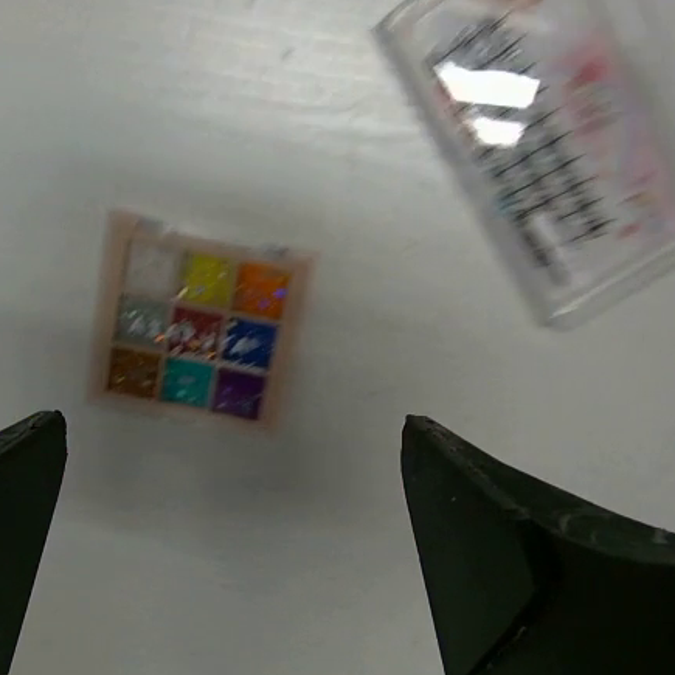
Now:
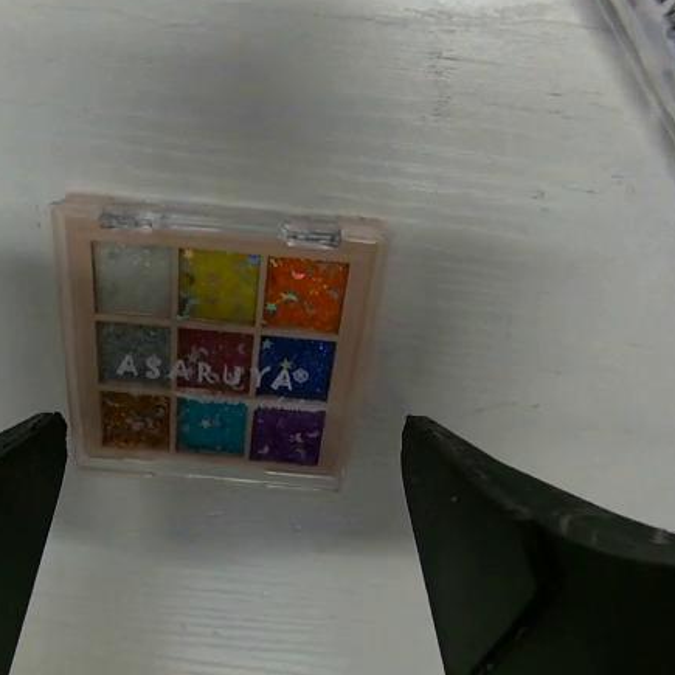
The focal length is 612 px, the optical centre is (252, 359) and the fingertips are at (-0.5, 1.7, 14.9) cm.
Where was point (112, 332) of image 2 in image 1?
[129, 305]
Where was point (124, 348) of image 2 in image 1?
[135, 315]
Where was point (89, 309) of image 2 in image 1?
[117, 286]
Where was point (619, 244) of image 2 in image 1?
[458, 281]
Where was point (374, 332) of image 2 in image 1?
[303, 322]
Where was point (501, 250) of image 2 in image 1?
[385, 276]
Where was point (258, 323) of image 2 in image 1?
[228, 307]
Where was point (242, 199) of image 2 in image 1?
[227, 224]
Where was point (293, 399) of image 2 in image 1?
[246, 365]
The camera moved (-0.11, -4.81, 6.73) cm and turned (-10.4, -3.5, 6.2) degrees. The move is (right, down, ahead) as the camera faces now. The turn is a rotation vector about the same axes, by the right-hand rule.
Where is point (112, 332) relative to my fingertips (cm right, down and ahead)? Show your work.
In image 1: (129, 305)
Lens distortion: small
Without the rotation = (129, 305) rotated by (10.4, 3.5, -6.2) degrees = (153, 203)
Disparity in y = 203 - 332 = -129 px
Pixels from centre = 203 - 359 = -156 px
Depth = (focal length × move down - pixels from centre × move ahead) / disparity = (612 × (-4.81) - (-156) × 6.73) / (-129) = (-2943.72 - (-1049.88)) / (-129) = -1893.84 / (-129) = 14.7 cm
Right of the camera = (x - centre x) × depth / focal length = (112 - 252) × 14.7 / 612 = -3.4 cm
Down from the camera = (y - centre y) × depth / focal length = (332 - 359) × 14.7 / 612 = -0.6 cm
Offset = (right, down, depth) - fingertips = (-3.4, -0.6, 14.7) - (-0.5, 1.7, 14.9) = (-2.9, -2.3, -0.2) cm
Between the fingers? no
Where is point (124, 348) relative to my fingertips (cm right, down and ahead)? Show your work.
In image 1: (135, 315)
Lens distortion: small
Without the rotation = (135, 315) rotated by (10.4, 3.5, -6.2) degrees = (160, 213)
Disparity in y = 213 - 348 = -135 px
Pixels from centre = 213 - 359 = -146 px
Depth = (focal length × move down - pixels from centre × move ahead) / disparity = (612 × (-4.81) - (-146) × 6.73) / (-135) = (-2943.72 - (-982.58)) / (-135) = -1961.14 / (-135) = 14.5 cm
Right of the camera = (x - centre x) × depth / focal length = (124 - 252) × 14.5 / 612 = -3.0 cm
Down from the camera = (y - centre y) × depth / focal length = (348 - 359) × 14.5 / 612 = -0.3 cm
Offset = (right, down, depth) - fingertips = (-3.0, -0.3, 14.5) - (-0.5, 1.7, 14.9) = (-2.5, -2.0, -0.4) cm
Between the fingers? maybe
